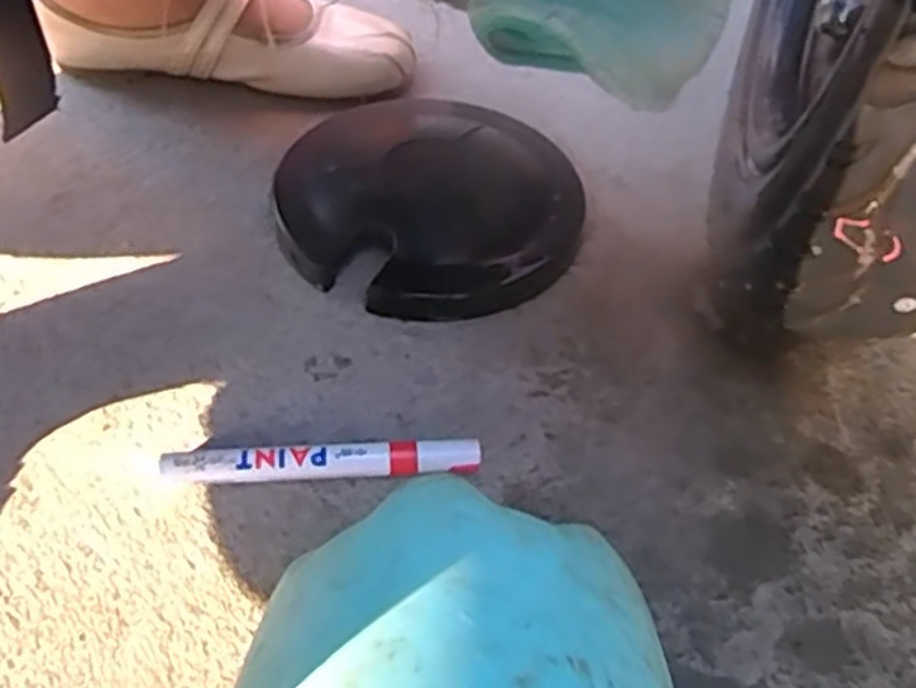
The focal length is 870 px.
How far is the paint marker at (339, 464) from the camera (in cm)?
39.4
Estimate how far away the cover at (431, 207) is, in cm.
51.3
